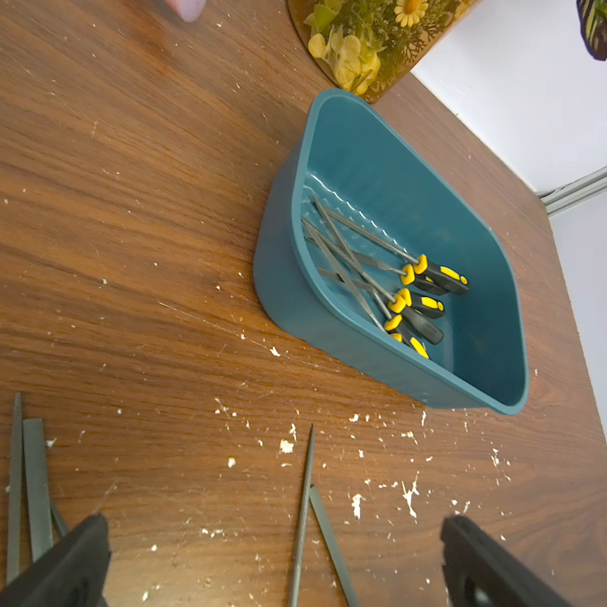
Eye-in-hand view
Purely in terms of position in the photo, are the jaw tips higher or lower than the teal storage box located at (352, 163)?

The jaw tips are lower in the photo.

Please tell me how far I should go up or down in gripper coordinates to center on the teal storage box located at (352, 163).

Move the gripper 0.076m up.

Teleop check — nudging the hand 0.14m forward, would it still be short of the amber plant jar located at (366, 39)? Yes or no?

yes

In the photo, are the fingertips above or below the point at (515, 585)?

In the photo, the fingertips are above the point at (515, 585).

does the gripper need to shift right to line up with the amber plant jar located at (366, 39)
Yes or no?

yes

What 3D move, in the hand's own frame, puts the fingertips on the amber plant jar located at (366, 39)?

It's 0.088m right, 0.170m up and 0.332m forward.

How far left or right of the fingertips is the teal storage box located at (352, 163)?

It's 0.065m right.

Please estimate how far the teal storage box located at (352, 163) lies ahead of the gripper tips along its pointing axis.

About 0.236m along the axis.

